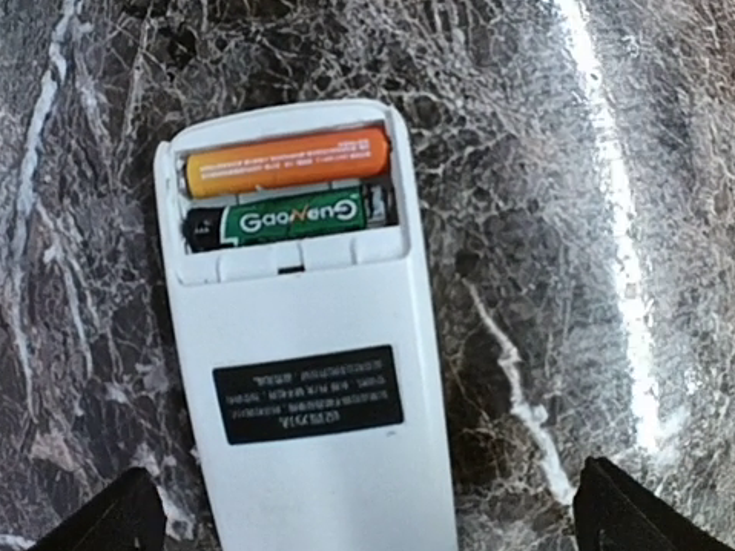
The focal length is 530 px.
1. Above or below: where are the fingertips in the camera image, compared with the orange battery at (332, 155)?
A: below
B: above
A: below
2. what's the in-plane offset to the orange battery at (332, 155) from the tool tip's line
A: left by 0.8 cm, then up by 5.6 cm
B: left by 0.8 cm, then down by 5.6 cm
A: left by 0.8 cm, then up by 5.6 cm
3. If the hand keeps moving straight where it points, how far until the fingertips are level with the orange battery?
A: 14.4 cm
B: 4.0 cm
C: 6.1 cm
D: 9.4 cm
B: 4.0 cm
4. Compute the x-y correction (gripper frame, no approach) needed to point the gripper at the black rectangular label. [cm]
Left by 0.8 cm, then up by 1.4 cm
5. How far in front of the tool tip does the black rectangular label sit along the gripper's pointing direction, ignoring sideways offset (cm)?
1.6 cm
